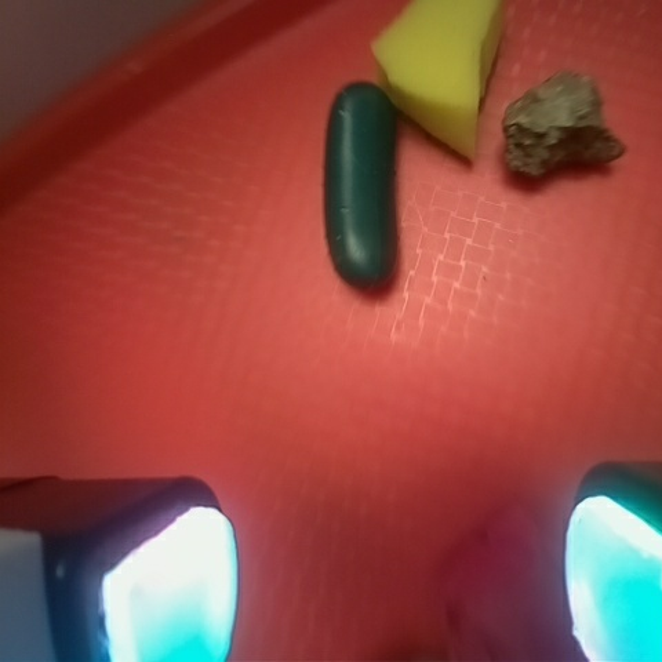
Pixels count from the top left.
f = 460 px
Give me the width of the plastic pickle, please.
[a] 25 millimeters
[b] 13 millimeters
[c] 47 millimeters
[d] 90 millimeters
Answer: a
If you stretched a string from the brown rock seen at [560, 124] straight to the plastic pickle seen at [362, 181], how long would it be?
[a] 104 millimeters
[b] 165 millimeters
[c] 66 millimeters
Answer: c
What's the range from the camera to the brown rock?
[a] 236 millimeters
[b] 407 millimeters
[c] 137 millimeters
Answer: c
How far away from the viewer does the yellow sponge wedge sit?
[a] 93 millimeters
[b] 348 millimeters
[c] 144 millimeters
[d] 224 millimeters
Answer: c
